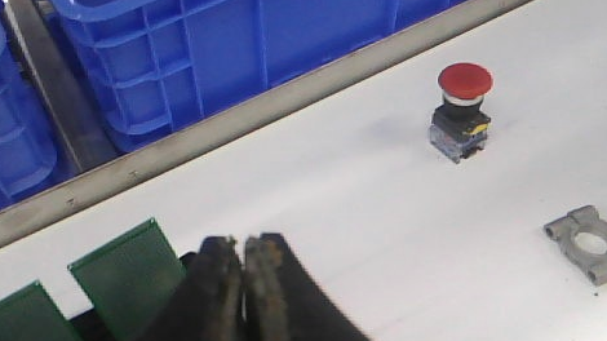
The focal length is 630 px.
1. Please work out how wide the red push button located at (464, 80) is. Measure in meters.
Best guess: 0.039 m.
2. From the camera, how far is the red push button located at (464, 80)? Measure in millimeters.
Approximately 481 mm.
